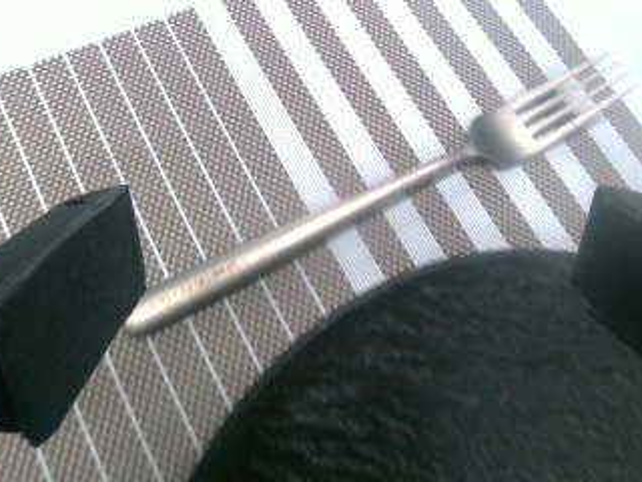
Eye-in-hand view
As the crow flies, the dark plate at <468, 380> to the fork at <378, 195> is 2.6 inches.
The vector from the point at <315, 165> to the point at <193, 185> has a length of 1.6 inches.
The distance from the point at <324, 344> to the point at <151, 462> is 2.2 inches.
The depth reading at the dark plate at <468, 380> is 5.1 inches.
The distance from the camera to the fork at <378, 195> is 5.8 inches.
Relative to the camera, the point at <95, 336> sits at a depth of 2.9 inches.
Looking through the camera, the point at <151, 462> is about 4.6 inches away.
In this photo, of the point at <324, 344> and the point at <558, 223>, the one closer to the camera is the point at <324, 344>.
